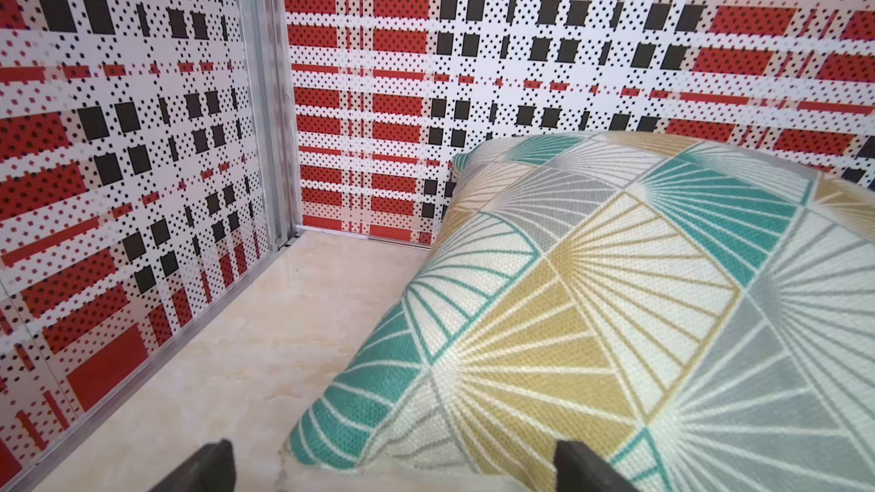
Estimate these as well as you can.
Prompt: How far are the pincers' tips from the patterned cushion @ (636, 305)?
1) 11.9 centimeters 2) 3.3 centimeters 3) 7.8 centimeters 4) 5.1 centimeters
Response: 1

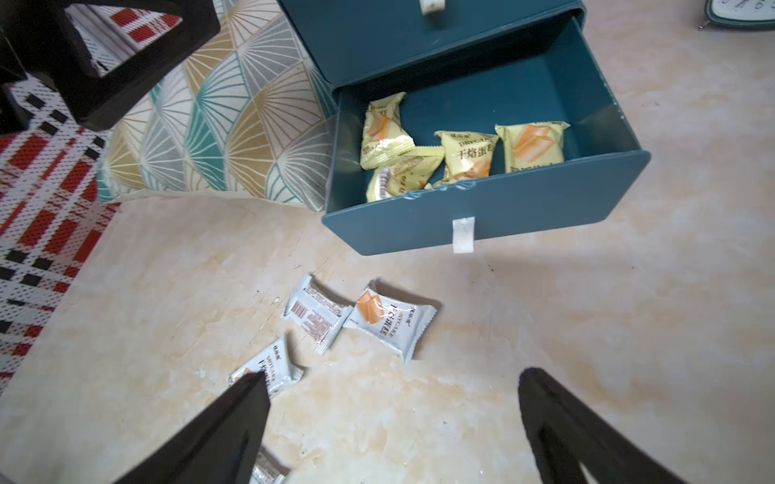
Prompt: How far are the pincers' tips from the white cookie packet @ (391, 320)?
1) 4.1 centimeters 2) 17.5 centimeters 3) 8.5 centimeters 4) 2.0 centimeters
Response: 2

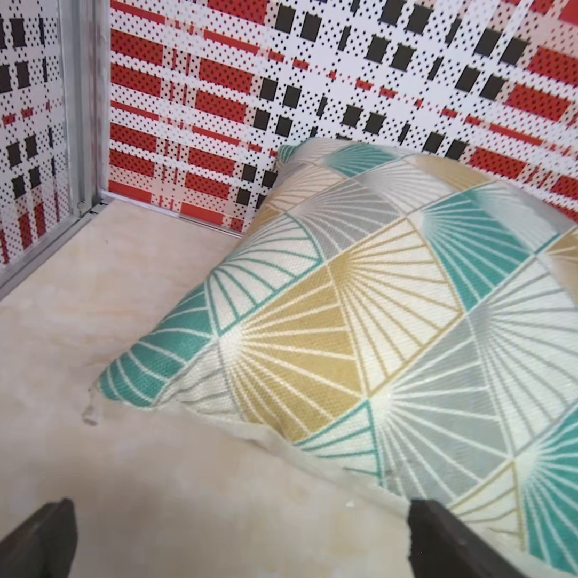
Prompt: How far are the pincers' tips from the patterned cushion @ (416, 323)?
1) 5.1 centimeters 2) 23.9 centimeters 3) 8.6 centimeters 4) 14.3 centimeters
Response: 4

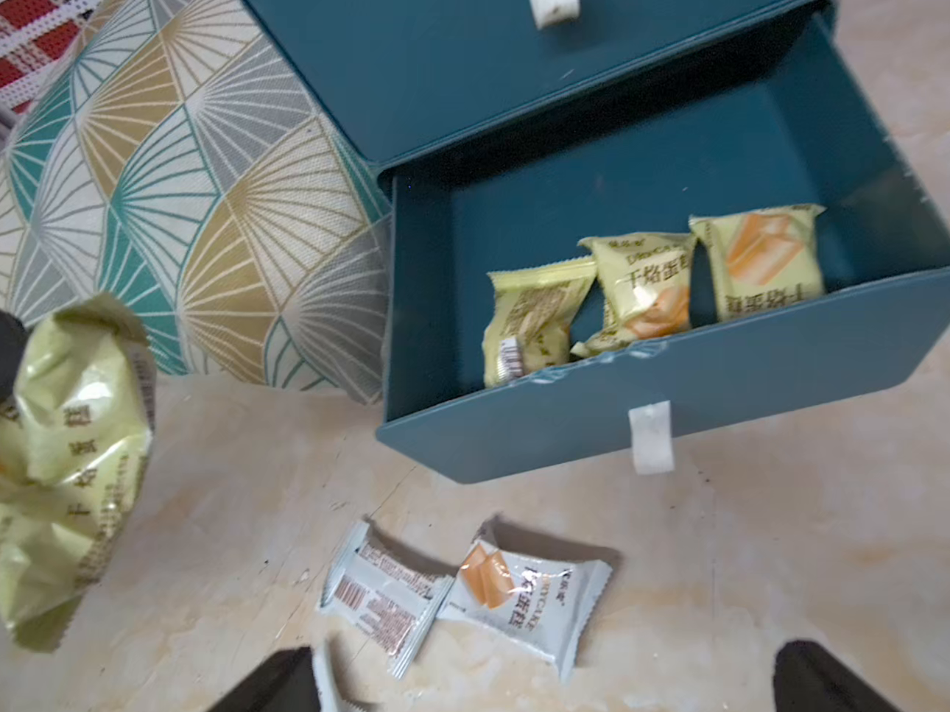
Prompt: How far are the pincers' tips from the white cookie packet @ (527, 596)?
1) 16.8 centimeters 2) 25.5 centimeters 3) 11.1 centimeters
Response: 1

